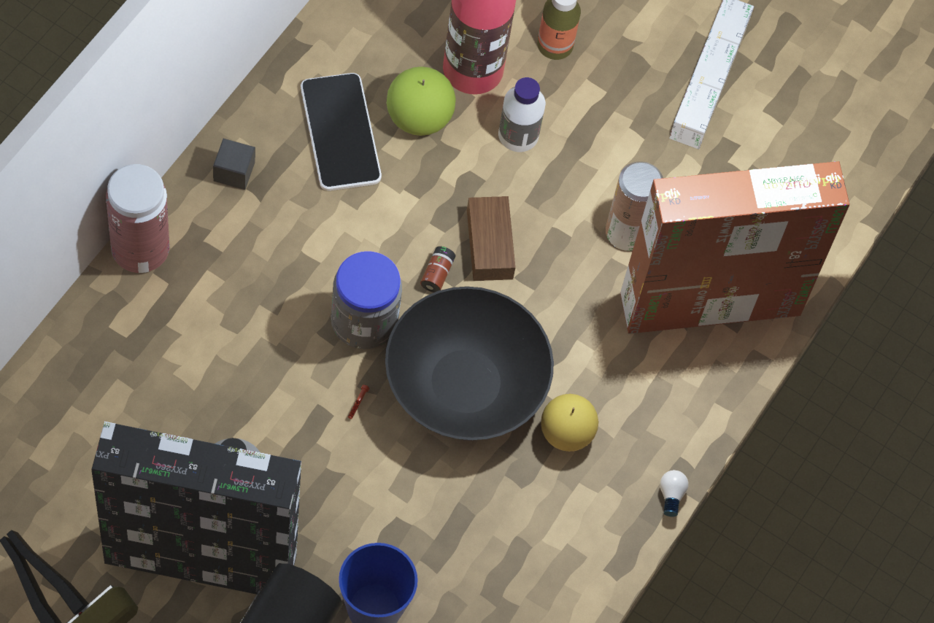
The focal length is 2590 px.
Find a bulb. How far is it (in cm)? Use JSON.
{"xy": [673, 491], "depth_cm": 296.1}
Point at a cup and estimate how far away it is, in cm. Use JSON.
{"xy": [377, 583], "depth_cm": 290.7}
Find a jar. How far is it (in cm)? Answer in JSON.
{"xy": [138, 218], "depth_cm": 294.0}
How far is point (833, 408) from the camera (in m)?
3.923
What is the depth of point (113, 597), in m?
2.720
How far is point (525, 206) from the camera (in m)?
3.140
